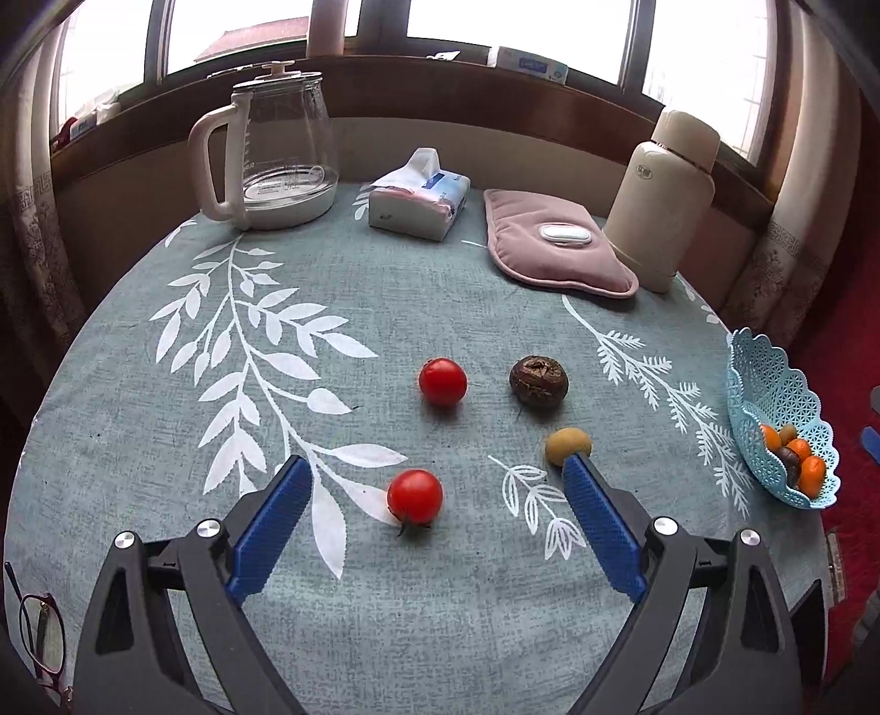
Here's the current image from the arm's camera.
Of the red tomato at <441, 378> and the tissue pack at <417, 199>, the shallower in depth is the red tomato.
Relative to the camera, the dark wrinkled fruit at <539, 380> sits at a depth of 0.210 meters.
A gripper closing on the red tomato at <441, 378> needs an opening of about 0.030 meters.
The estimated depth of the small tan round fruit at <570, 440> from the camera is 0.182 meters.
